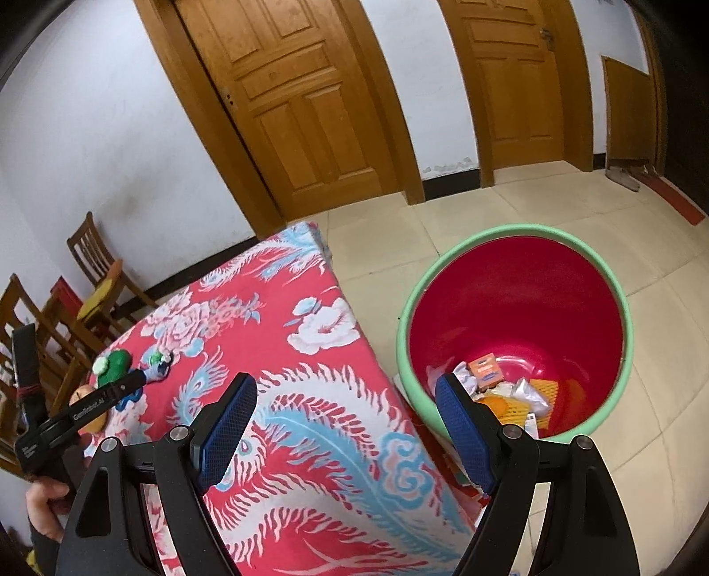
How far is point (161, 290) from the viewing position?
5.718 ft

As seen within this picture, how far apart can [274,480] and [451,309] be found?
277 millimetres

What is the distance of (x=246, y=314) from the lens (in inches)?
12.06

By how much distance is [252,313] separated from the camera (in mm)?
302

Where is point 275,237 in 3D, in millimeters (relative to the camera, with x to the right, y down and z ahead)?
(-114, -104, 415)

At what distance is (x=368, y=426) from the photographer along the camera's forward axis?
0.17 metres

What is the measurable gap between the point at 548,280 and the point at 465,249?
12.0 centimetres

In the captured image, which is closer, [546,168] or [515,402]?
[515,402]

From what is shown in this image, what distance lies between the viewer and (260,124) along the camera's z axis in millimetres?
1278

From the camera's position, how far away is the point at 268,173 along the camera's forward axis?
4.936 ft

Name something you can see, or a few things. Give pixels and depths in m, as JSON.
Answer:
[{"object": "bin", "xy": [523, 293], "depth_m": 0.315}, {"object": "orange box", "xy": [488, 370], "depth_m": 0.381}]

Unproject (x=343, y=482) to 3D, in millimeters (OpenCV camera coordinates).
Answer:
(-3, 114, 149)

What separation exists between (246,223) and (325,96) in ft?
2.78

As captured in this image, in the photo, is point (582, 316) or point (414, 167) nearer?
point (582, 316)

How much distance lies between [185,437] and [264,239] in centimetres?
159.8

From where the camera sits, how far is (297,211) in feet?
5.55

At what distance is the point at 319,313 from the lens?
0.865 feet

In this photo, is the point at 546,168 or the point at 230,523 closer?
the point at 230,523
